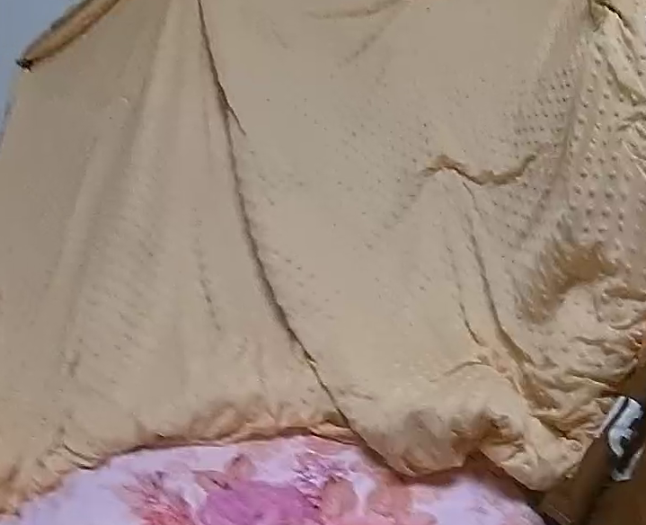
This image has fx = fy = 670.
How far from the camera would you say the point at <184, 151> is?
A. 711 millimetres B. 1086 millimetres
B
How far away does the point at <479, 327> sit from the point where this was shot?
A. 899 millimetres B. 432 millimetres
A
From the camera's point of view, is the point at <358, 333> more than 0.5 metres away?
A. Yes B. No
A
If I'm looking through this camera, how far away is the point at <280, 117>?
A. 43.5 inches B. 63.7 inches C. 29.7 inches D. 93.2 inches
A
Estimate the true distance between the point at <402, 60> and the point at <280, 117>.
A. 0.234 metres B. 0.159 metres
A
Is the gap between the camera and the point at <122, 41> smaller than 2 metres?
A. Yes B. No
A
